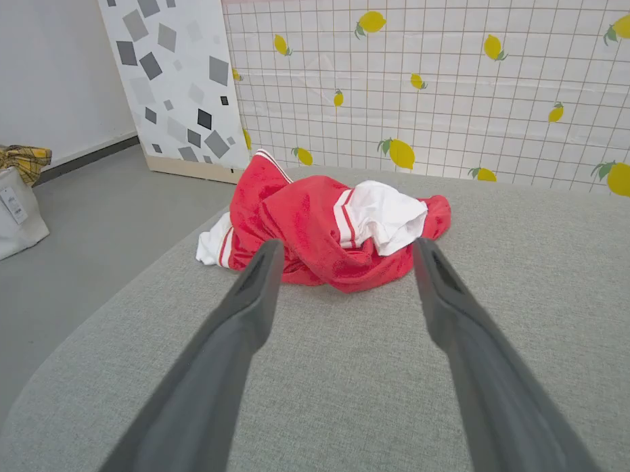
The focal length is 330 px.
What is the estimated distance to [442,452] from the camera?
0.194 meters

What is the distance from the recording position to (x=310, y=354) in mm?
256

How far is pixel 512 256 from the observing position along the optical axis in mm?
313

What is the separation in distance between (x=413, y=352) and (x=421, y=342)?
11 mm

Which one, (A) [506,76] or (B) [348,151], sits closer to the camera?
(A) [506,76]

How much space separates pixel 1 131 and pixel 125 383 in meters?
1.610

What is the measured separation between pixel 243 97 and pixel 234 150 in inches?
8.31

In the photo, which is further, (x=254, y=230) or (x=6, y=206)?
(x=6, y=206)

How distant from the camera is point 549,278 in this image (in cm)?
28.4

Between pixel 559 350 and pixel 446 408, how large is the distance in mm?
98

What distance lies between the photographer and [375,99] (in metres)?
0.943

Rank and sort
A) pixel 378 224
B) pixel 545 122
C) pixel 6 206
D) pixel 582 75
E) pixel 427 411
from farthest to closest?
pixel 6 206, pixel 545 122, pixel 582 75, pixel 378 224, pixel 427 411

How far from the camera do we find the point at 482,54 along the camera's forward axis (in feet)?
2.543

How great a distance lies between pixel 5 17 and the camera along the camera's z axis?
120.7 cm

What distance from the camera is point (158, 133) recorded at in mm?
1370

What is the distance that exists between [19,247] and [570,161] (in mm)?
1652

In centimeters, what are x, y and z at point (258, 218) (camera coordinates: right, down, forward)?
(-5.4, -1.7, 31.8)

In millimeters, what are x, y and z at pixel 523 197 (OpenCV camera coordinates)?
(276, -51, 417)

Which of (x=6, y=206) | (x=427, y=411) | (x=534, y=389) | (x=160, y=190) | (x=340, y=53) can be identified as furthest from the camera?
(x=160, y=190)

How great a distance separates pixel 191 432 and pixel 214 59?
4.039 feet

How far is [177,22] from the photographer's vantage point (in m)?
1.057

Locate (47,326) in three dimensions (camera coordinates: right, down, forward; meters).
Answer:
(-0.651, 0.221, 0.822)

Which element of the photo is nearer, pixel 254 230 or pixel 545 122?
pixel 254 230
